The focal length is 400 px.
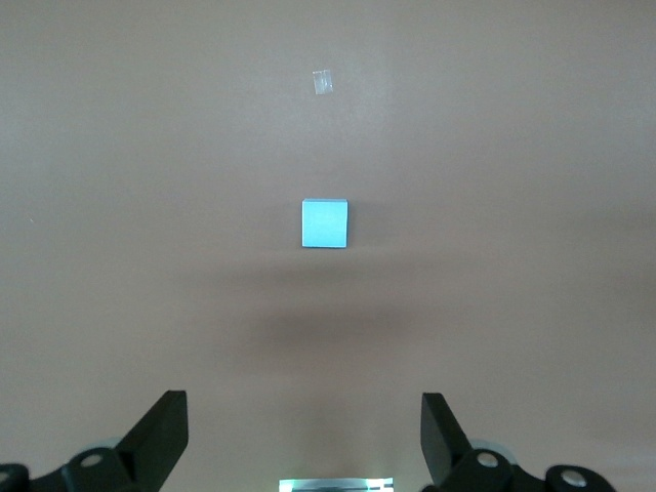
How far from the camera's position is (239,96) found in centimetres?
55.4

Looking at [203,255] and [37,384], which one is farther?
[37,384]

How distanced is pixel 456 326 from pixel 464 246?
0.127 meters

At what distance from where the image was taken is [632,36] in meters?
0.534

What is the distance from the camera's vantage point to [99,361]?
2.089 ft

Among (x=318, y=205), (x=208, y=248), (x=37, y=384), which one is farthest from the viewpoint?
(x=37, y=384)

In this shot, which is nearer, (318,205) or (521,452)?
(318,205)

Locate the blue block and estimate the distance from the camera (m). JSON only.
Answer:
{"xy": [325, 221], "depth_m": 0.532}

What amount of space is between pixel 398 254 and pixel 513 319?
21.0 cm

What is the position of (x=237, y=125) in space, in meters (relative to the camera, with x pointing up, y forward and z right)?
(0.177, 0.562, -0.133)

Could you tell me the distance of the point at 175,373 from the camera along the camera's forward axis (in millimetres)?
640

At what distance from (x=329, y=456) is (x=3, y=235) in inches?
24.51

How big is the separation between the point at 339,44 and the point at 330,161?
0.157 meters

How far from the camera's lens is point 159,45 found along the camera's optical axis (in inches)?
21.27

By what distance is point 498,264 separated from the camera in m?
0.600

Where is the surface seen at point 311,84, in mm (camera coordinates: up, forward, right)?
(230, 550, -28)

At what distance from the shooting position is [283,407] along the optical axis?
25.65 inches

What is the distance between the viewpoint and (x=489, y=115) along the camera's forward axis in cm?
55.6
